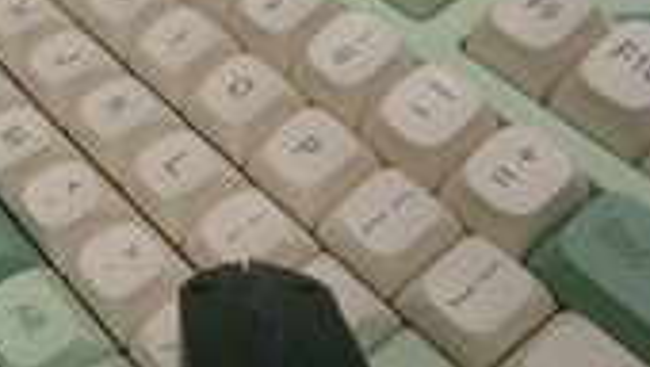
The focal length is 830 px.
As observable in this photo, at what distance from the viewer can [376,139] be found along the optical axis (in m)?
0.151

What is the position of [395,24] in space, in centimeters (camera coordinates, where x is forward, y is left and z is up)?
(17.0, -1.2, 3.0)

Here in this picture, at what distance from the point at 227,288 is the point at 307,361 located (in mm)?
20

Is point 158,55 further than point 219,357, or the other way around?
point 158,55

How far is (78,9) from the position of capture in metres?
0.180

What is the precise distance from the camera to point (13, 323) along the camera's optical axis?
0.435 feet

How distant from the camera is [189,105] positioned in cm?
16.1

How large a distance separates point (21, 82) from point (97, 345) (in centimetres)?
6.7

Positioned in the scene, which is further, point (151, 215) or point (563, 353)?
point (151, 215)

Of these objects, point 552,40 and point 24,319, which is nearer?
point 24,319

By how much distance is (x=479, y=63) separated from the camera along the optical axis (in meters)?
0.163

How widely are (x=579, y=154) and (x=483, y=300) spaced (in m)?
0.033

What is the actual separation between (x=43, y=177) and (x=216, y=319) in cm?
7.1

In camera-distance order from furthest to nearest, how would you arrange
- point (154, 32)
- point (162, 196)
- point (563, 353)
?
point (154, 32) → point (162, 196) → point (563, 353)

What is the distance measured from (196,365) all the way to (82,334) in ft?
0.190

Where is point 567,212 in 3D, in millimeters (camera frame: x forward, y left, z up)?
(140, -37, -5)

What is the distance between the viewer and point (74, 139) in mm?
160

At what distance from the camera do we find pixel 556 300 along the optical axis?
0.133 m

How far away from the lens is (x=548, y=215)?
0.138 m

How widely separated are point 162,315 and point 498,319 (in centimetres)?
5.2

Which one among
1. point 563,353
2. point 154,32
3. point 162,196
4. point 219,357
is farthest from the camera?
point 154,32

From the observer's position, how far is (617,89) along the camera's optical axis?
0.147m

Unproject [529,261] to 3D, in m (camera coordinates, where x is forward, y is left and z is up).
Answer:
(0.138, -0.031, -0.013)
